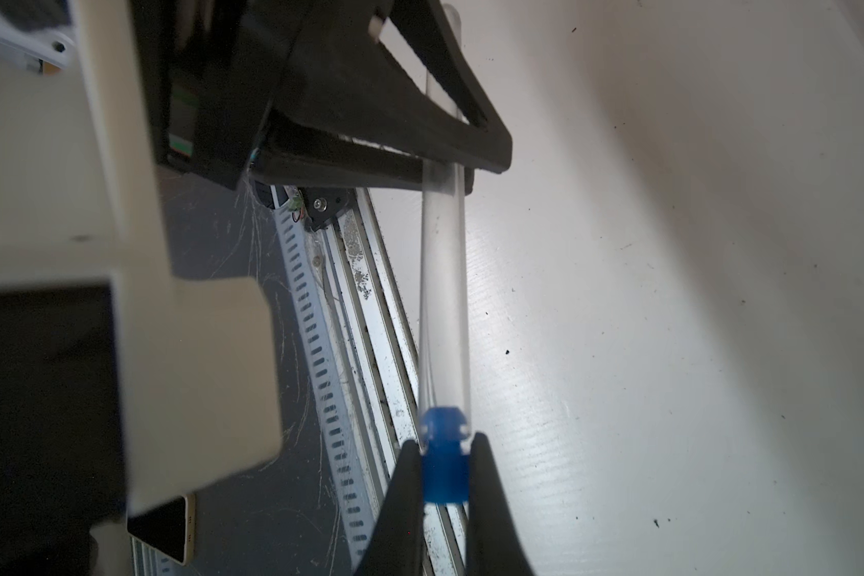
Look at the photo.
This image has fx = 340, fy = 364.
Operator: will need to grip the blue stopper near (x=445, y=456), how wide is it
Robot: around 1.2 centimetres
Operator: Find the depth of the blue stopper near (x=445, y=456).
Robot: around 8.8 centimetres
